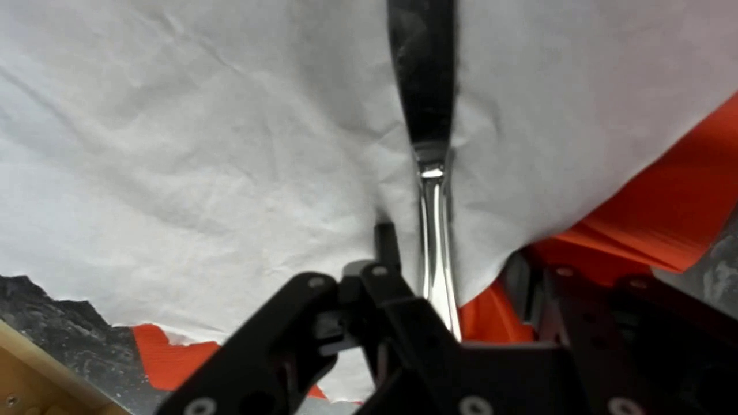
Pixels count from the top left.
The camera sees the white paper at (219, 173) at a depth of 14.4cm.
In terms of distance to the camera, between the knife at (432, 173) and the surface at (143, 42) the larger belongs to the knife at (432, 173).
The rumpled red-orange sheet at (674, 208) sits 15.2cm from the camera.
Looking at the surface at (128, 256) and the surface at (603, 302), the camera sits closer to the surface at (603, 302).
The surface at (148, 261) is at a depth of 16.5cm.
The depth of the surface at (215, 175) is 14.4cm.
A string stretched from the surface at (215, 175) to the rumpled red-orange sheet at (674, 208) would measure 16.2cm.
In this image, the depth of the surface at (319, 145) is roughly 14.2cm.
